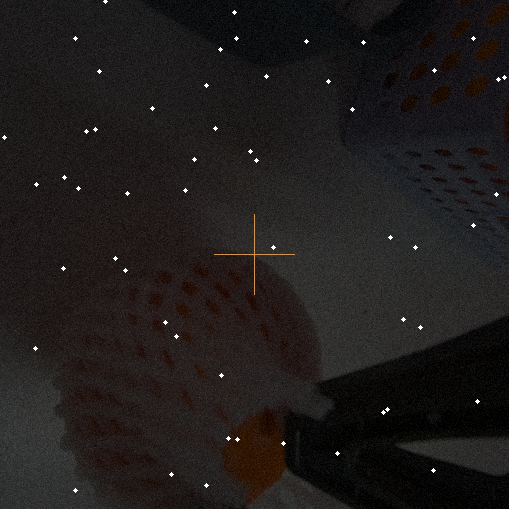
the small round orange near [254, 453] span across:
0.7 inches
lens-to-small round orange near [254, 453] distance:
3.8 inches
